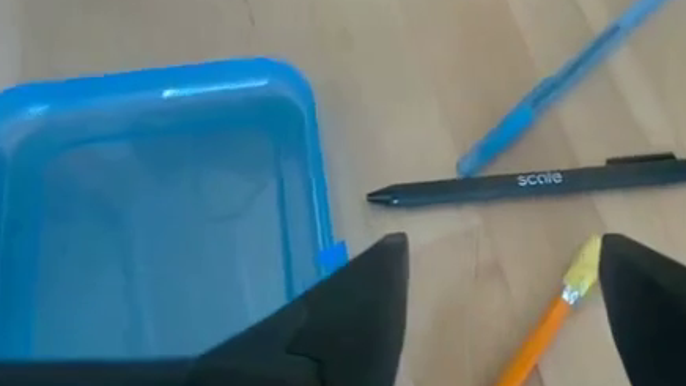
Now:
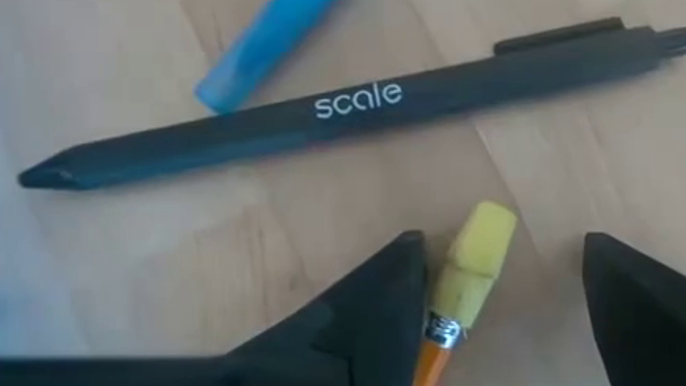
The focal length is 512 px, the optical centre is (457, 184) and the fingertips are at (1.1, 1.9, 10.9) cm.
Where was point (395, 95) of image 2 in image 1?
[558, 178]
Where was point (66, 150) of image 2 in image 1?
[391, 185]
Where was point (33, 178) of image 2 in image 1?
[373, 197]
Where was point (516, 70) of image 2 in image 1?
[617, 173]
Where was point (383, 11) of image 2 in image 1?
[549, 136]
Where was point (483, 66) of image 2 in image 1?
[600, 170]
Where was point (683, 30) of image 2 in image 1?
out of view
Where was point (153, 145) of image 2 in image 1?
[436, 188]
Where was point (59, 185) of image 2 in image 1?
[387, 202]
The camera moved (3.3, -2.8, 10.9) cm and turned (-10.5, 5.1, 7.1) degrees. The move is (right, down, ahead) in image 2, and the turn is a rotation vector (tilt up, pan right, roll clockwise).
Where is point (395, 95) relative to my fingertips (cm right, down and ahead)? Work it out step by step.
In image 1: (558, 178)
Lens distortion: small
Without the rotation = (558, 178) rotated by (10.5, -5.1, -7.1) degrees = (506, 74)
Shift in x = 506 − 395 = 111 px
Pixels from centre = 506 − 457 = 49 px
Depth = (focal length × move right − pixels from centre × move ahead) ÷ shift = (512 × 3.3 − 49 × 10.9) ÷ 111 = (1689.6 − 534.1) ÷ 111 = 1155.5 ÷ 111 = 10.4 cm
Right of the camera = (x − centre x) × depth ÷ focal length = (395 − 457) × 10.4 ÷ 512 = -1.3 cm
Down from the camera = (y − centre y) × depth ÷ focal length = (95 − 184) × 10.4 ÷ 512 = -1.8 cm
Offset = (right, down, depth) − fingertips = (-1.3, -1.8, 10.4) − (1.1, 1.9, 10.9) = (-2.4, -3.7, -0.5) cm
Would closing now pinch that exact spot? no
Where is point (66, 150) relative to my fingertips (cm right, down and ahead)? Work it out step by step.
In image 1: (391, 185)
Lens distortion: small
Without the rotation = (391, 185) rotated by (10.5, -5.1, -7.1) degrees = (337, 101)
Shift in x = 337 − 66 = 271 px
Pixels from centre = 337 − 457 = -120 px
Depth = (focal length × move right − pixels from centre × move ahead) ÷ shift = (512 × 3.3 − (-120) × 10.9) ÷ 271 = (1689.6 − (-1308)) ÷ 271 = 2997.6 ÷ 271 = 11.1 cm
Right of the camera = (x − centre x) × depth ÷ focal length = (66 − 457) × 11.1 ÷ 512 = -8.5 cm
Down from the camera = (y − centre y) × depth ÷ focal length = (150 − 184) × 11.1 ÷ 512 = -0.7 cm
Offset = (right, down, depth) − fingertips = (-8.5, -0.7, 11.1) − (1.1, 1.9, 10.9) = (-9.6, -2.6, 0.2) cm
Would closing now pinch that exact spot? no
